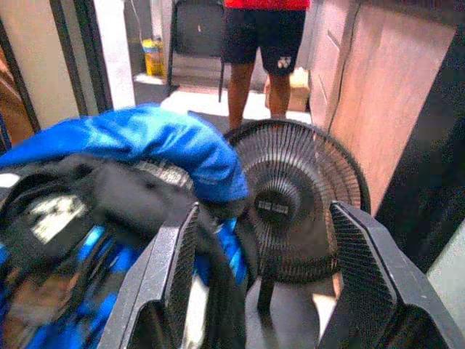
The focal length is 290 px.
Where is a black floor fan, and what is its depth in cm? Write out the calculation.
Position in the image: (299, 170)
Edges: (289, 121), (319, 279)
Size in pixels = sqrt((319 - 289)**2 + (279 - 121)**2) = 161 px
True size ~ 29.8 cm
Distance from the camera = focal length * true size / size in pixels = 290 * 29.8 / 161 = 53.7 cm
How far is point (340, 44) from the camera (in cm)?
120.4
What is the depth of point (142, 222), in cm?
23.4
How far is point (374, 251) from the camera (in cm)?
8.0
